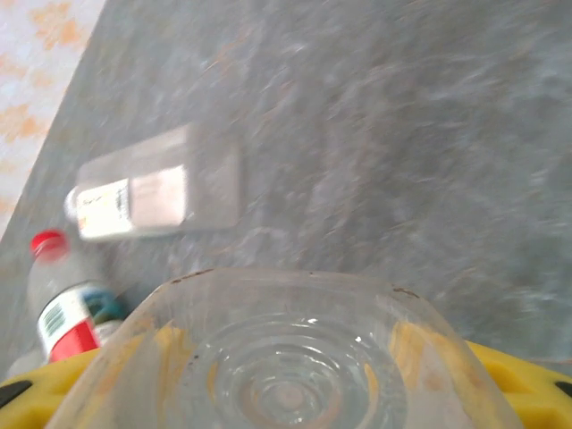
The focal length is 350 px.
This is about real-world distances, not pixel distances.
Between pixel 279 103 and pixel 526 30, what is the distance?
144 mm

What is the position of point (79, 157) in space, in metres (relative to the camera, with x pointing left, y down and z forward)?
(0.255, -0.065, 0.421)

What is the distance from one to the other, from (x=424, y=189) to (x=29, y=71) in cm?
50.4

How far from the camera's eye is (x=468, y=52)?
175 mm

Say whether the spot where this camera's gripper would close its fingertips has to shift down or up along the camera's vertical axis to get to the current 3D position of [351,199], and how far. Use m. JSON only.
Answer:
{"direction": "up", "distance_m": 0.042}

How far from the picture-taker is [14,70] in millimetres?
431

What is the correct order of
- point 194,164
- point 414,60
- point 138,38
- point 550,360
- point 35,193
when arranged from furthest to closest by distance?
point 35,193 > point 138,38 > point 194,164 > point 414,60 > point 550,360

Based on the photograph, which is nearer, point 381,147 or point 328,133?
point 381,147

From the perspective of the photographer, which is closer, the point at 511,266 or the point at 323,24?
the point at 511,266

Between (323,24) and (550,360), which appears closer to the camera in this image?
(550,360)

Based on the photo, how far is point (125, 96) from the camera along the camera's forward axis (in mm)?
374

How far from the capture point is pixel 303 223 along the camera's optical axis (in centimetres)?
22.0

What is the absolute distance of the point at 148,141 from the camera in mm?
248

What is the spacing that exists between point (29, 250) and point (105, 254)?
0.209 metres

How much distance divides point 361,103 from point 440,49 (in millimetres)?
49

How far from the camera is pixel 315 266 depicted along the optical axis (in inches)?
8.36

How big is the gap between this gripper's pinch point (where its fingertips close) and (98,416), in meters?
0.050

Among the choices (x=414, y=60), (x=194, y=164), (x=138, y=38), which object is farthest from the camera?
(x=138, y=38)

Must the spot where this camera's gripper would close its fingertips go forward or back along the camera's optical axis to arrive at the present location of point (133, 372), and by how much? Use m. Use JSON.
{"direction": "back", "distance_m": 0.028}

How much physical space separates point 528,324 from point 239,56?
255 mm

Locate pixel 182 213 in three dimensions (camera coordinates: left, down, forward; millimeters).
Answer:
(66, 1, 217)

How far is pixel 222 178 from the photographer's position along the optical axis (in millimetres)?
236

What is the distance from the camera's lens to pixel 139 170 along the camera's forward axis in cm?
24.5

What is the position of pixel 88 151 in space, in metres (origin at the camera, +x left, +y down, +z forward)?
(0.236, -0.071, 0.409)

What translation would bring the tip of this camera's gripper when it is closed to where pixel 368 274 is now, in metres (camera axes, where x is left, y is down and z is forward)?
(-0.043, 0.000, 0.098)

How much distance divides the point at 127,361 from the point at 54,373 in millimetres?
15

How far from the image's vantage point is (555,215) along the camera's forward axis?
147mm
